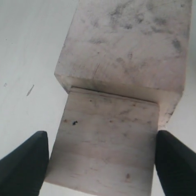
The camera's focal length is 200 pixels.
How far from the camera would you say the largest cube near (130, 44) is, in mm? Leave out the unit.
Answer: 116
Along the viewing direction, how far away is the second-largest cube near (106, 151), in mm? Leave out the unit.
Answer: 114
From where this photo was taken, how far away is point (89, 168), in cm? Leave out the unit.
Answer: 11.3
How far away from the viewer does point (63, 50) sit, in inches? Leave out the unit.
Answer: 4.9
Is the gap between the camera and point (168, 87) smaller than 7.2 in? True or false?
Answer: true
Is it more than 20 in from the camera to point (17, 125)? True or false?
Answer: false
